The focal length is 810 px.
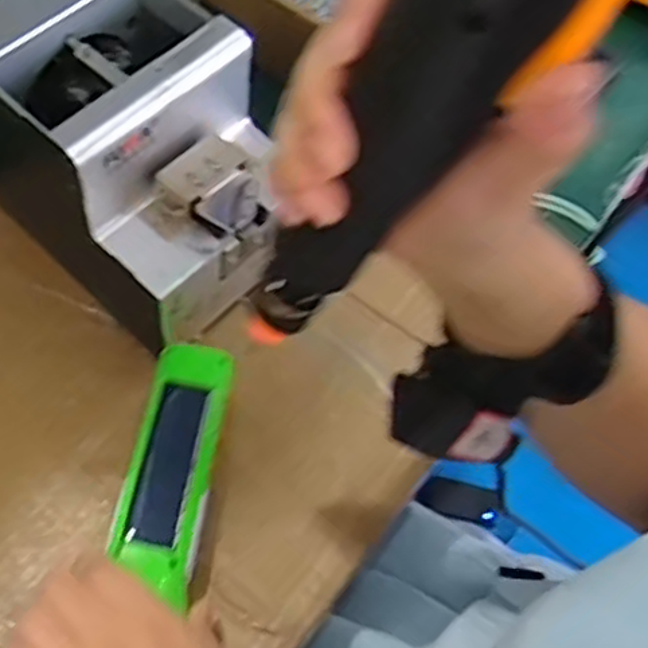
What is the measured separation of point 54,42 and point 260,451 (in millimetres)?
257

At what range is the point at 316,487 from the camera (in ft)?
1.520

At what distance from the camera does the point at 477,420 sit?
0.351 metres

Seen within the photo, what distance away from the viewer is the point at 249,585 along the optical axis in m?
0.428

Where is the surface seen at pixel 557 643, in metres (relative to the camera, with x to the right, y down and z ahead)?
(0.070, 0.099, 0.276)

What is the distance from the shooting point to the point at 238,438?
471 millimetres

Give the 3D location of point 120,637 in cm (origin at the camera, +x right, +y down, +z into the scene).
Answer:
(-8.8, 13.3, 33.9)

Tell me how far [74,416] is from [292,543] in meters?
0.142

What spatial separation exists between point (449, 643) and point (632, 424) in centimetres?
12.7

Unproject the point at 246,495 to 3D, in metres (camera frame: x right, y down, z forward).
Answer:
(-0.045, 0.095, 0.454)

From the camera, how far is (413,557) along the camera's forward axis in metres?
0.550

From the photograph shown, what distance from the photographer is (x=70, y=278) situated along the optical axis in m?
0.497

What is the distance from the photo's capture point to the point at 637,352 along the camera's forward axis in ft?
1.182

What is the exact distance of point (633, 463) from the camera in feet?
1.286

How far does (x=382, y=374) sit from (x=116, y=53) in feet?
0.839

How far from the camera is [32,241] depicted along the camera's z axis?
50.5 centimetres

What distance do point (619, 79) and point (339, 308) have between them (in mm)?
345
